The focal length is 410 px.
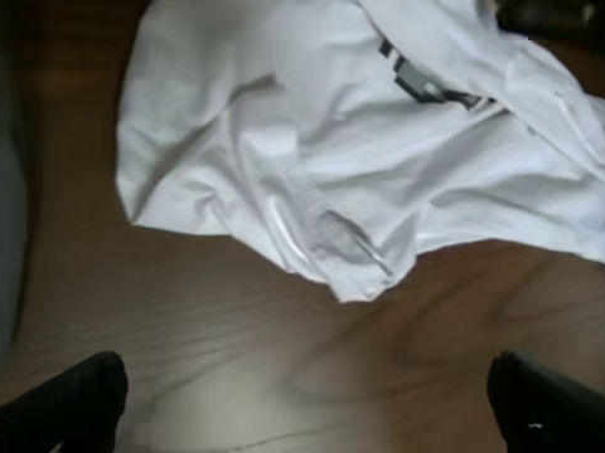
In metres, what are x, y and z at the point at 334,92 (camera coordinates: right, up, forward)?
(0.023, 0.096, 0.293)

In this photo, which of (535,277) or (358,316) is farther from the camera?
(535,277)

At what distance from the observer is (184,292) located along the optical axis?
27.2 centimetres

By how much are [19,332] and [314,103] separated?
23.6cm

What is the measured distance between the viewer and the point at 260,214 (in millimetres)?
281

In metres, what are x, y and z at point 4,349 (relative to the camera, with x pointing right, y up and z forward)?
(-0.162, -0.067, 0.223)

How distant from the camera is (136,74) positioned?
0.25 metres

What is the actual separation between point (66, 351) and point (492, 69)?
377 millimetres

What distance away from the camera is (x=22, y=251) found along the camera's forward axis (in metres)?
0.21

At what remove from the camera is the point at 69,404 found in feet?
0.24

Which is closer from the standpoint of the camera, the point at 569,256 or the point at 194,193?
the point at 194,193

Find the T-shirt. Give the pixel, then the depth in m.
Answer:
[345,150], 0.299 m

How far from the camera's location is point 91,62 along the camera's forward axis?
243 millimetres

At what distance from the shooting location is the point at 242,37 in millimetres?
270

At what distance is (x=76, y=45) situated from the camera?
0.24 m

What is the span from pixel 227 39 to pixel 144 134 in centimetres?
8.2

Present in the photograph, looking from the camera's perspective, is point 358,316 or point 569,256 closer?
point 358,316

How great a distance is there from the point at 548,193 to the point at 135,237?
1.146 ft
